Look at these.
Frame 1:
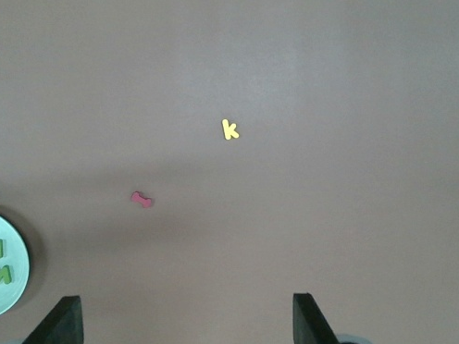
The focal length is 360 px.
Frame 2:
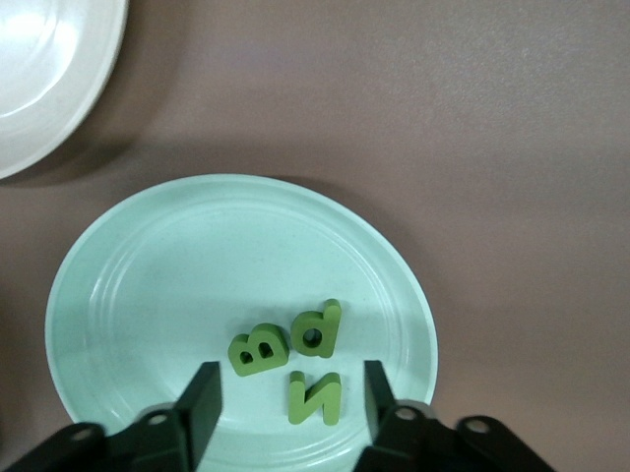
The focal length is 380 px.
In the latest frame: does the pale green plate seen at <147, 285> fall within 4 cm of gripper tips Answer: no
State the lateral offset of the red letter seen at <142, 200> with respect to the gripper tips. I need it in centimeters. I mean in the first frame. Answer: Looks like 10.1 cm to the left.
